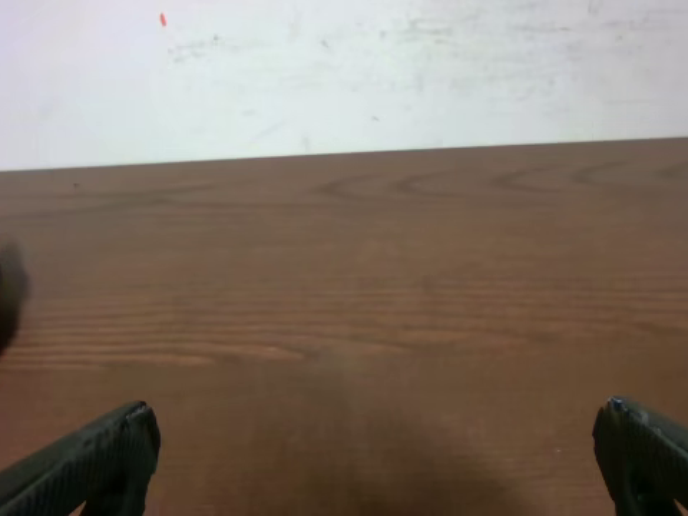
[INFO] pixel (211, 263) minus pixel (588, 463) depth: 7 inches.
[INFO] viewer distance to pixel (300, 498): 10 inches.
[INFO] 3D dist pixel (211, 263) to pixel (333, 303): 5 inches.
[INFO] pixel (635, 164) distance from lens: 21 inches.
[INFO] which farther pixel (639, 343) vs pixel (267, 230): Pixel (267, 230).
[INFO] estimated depth of pixel (333, 303): 15 inches.
